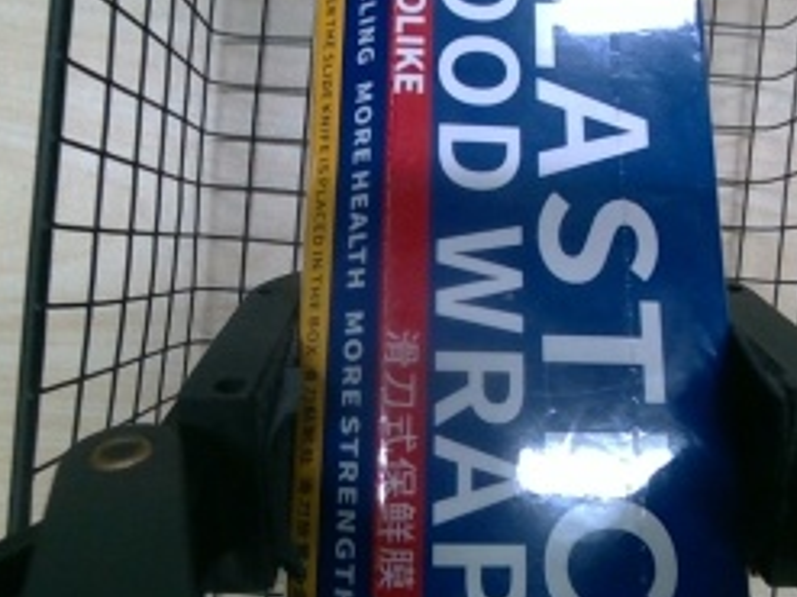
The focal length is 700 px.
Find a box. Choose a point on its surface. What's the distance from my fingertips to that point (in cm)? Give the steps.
Where the fingertips would meet: pixel (486, 324), depth ≈ 11.4 cm
Box: pixel (514, 505), depth ≈ 7.5 cm
Ahead = object depth - fingertip depth = 7.5 - 11.4 = -3.9 cm
Right of the fingertips ≈ 0.0 cm
Down from the fingertips ≈ 1.7 cm
Distance = √(ahead² + right² + down²) = √((-3.9)² + 0.0² + 1.7²) = 4.3 cm
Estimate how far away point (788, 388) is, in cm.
7.1
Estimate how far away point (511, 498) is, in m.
0.076
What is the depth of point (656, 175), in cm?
8.5
